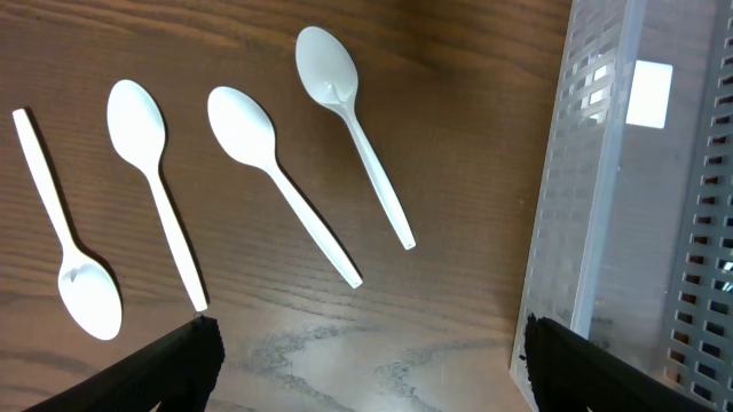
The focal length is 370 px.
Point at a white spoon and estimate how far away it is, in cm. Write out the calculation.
Position in the image: (326, 69)
Opposite edges: (305, 28), (414, 245)
Apparent span = √((414 - 305)² + (245 - 28)²) = 243 px
Actual span ≈ 16.8 cm
Depth = focal length · actual span / apparent span = 370 · 16.8 / 243 = 25.6 cm
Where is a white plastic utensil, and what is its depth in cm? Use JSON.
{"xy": [135, 125], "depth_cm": 25.5}
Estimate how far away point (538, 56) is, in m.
0.260
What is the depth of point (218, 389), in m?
0.262
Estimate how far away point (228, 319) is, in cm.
26.1
